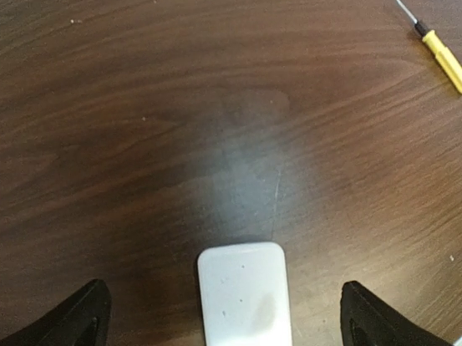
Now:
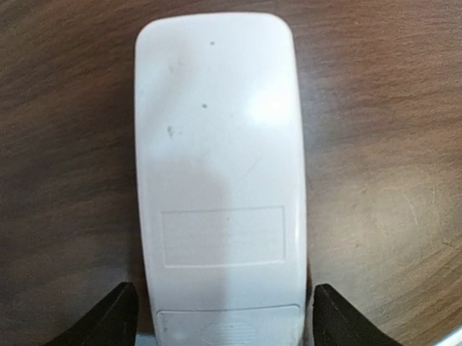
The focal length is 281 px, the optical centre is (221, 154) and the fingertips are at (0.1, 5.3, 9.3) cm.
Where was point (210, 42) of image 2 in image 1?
[242, 265]
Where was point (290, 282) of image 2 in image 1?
out of view
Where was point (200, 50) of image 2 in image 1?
[237, 271]
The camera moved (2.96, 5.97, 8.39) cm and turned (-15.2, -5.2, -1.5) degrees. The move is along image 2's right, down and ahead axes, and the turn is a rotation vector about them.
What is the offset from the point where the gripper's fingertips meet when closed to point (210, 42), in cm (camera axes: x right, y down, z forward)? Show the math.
Same point in image 1: (242, 265)
Lens distortion: too large to triangulate
Depth ≈ 8.6 cm
Right of the camera ≈ -0.3 cm
Down from the camera ≈ -3.6 cm
From the fingertips = (right, down, depth) - fingertips = (-0.3, -3.6, 8.6) - (0.1, 5.3, 9.3) = (-0.4, -8.9, -0.7) cm
Would closing now pinch that exact spot? no
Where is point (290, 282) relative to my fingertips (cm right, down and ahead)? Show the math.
Same point in image 1: out of view, so can't triangulate
Depth ≈ 8.2 cm
Right of the camera ≈ 2.2 cm
Down from the camera ≈ 4.1 cm
From the fingertips = (right, down, depth) - fingertips = (2.2, 4.1, 8.2) - (0.1, 5.3, 9.3) = (2.1, -1.2, -1.1) cm
Would closing now pinch that exact spot? maybe
